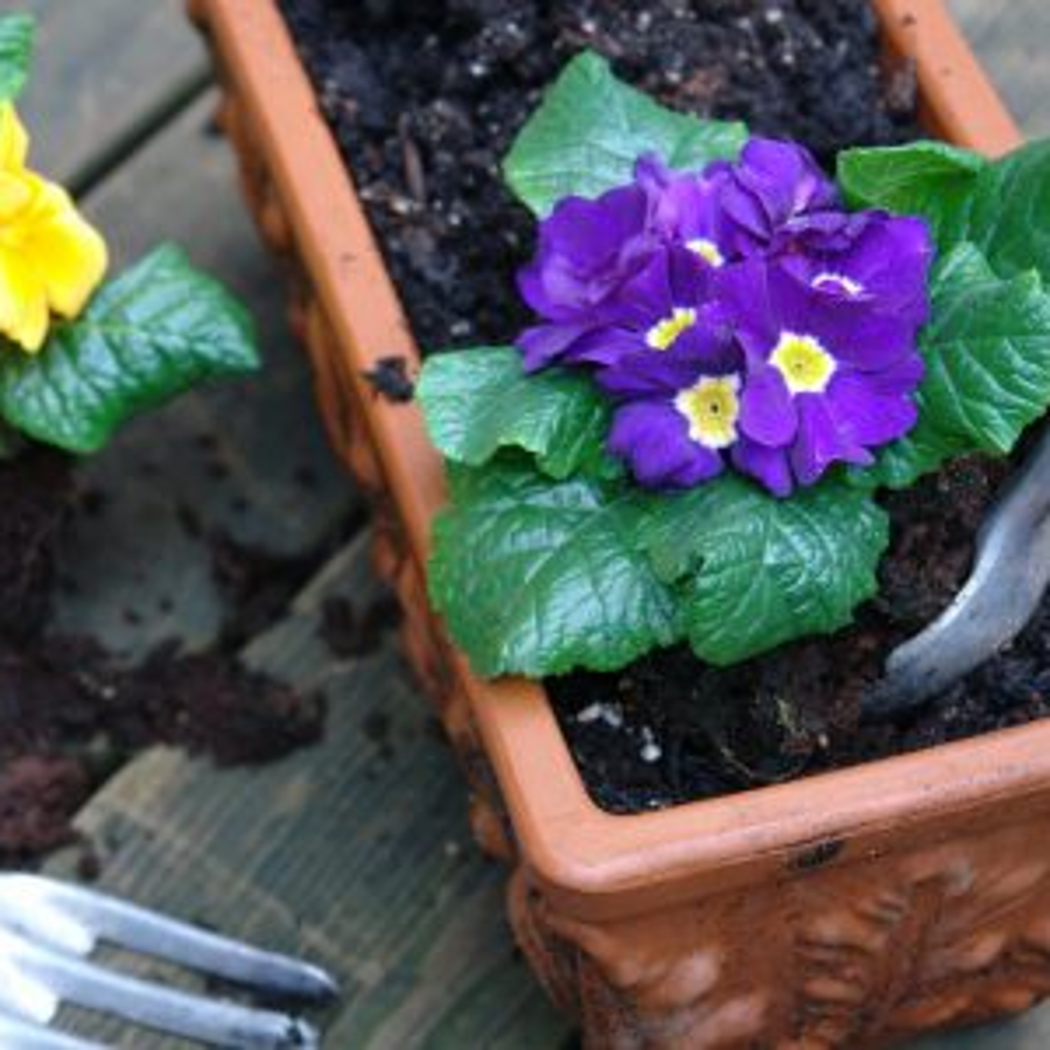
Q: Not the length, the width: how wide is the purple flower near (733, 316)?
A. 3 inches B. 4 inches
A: B. 4 inches
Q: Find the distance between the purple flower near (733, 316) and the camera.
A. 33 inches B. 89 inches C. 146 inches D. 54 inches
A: A. 33 inches
